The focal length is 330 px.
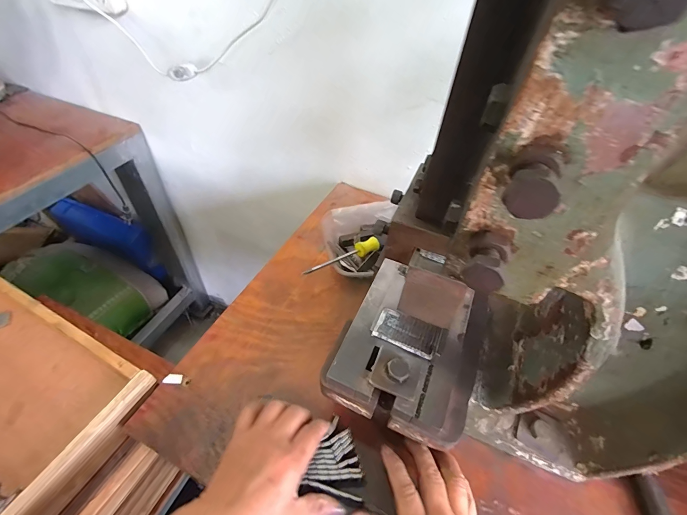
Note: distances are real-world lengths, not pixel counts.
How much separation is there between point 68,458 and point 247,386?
0.547 feet

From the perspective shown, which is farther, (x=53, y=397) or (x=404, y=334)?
(x=53, y=397)

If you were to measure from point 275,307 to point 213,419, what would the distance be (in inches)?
5.85

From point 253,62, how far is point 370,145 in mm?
241

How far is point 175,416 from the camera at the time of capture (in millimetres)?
347

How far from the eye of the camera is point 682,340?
0.797 ft

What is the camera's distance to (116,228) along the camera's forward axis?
1054mm

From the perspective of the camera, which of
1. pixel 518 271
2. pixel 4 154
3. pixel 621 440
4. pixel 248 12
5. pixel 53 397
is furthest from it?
pixel 4 154

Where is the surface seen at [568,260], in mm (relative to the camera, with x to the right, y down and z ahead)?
(100, 1, 148)

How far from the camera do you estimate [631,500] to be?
324 mm

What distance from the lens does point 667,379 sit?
0.272 m

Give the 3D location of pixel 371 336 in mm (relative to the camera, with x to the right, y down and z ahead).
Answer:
(26, 73, 312)

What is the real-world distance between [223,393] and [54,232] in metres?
1.646

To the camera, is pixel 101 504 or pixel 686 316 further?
pixel 101 504

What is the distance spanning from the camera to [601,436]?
0.313 meters

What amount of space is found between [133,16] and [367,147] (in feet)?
1.554

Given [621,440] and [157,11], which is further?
[157,11]

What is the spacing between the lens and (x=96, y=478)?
0.356 m

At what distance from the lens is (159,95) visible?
685 mm

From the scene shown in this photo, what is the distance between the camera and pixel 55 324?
1.326 ft

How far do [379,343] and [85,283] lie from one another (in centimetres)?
105.2

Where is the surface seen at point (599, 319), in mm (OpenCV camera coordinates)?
(144, 35, 187)

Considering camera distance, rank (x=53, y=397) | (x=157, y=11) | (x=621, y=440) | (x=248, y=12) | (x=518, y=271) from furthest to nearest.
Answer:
(x=157, y=11) → (x=248, y=12) → (x=53, y=397) → (x=621, y=440) → (x=518, y=271)
